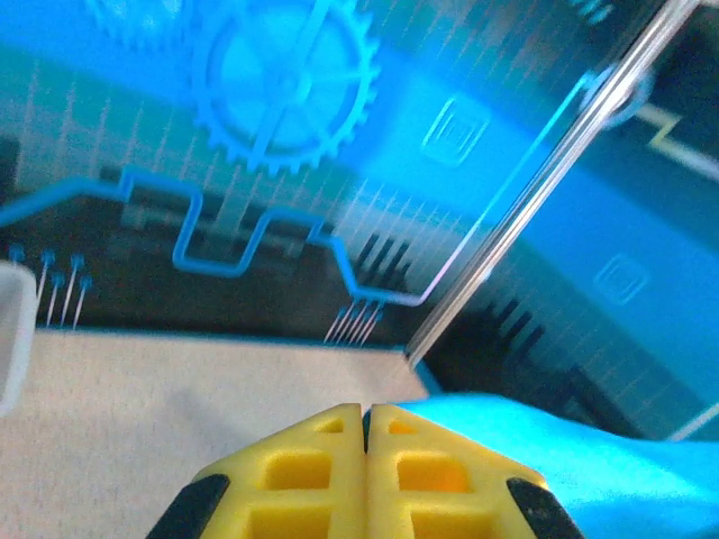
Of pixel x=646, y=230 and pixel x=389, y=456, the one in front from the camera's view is pixel x=389, y=456.
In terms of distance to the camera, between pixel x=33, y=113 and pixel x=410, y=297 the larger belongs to pixel x=410, y=297.
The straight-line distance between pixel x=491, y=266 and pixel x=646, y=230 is 33cm.
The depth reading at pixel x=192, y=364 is 77cm.
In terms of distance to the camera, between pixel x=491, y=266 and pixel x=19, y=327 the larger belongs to pixel x=491, y=266.
